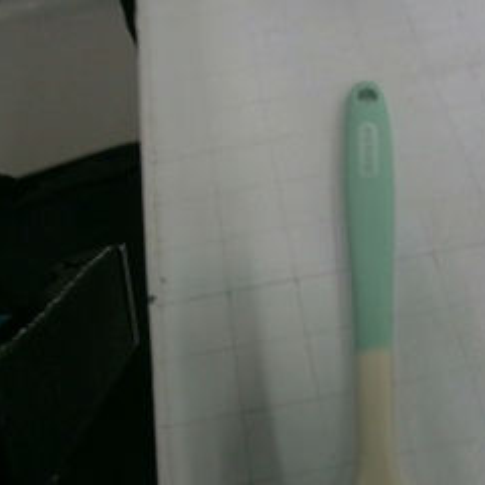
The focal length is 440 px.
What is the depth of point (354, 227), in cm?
15.4
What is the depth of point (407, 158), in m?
0.168
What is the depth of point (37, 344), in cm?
6.3
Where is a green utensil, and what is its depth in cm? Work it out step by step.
Pixel: (368, 213)
Edges: (351, 283), (392, 282)
Size in pixels = √((392 − 351)² + (283 − 282)²) = 41 px
Physical size ≈ 1.3 cm
Depth = focal length × physical size ÷ size in pixels = 440 × 1.3 ÷ 41 = 14.0 cm
